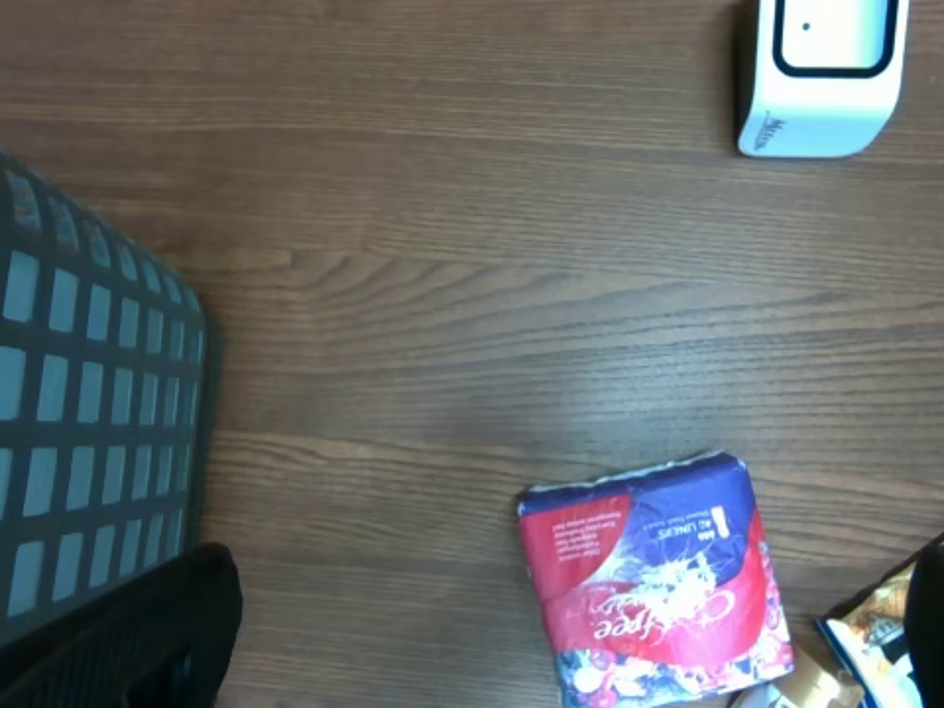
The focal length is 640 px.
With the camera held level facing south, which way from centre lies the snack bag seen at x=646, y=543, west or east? west
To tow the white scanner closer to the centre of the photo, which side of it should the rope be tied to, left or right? left
